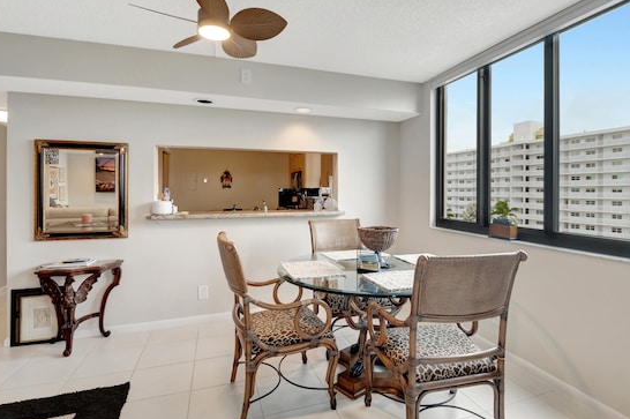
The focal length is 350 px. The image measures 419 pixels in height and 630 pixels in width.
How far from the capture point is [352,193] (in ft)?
12.9

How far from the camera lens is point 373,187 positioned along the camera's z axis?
4.01m

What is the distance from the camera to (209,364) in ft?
8.86

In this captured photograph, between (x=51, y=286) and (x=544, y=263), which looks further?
(x=51, y=286)

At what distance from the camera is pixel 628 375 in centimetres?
184

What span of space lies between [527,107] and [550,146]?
388 millimetres

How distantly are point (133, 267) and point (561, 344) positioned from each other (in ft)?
11.3

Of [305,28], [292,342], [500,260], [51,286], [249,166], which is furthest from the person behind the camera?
[249,166]

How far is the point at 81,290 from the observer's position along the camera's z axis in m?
3.04

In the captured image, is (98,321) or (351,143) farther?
(351,143)

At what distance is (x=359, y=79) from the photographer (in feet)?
11.0

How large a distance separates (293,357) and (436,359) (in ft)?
4.84

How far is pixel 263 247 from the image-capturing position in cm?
369

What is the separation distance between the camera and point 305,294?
12.3 ft

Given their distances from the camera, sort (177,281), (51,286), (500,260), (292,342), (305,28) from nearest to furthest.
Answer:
(500,260)
(292,342)
(305,28)
(51,286)
(177,281)

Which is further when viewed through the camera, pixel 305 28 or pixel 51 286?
pixel 51 286

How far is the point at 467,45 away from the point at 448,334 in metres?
2.16

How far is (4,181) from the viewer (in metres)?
4.69

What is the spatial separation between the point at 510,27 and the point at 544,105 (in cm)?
60

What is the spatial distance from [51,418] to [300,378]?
1.41 m

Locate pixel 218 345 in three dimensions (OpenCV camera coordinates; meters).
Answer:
(-0.79, 1.12, 3.00)

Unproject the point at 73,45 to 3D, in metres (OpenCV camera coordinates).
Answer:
(-1.78, -1.22, 2.69)

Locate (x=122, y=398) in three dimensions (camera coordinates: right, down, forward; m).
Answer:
(-1.17, 1.15, 2.28)
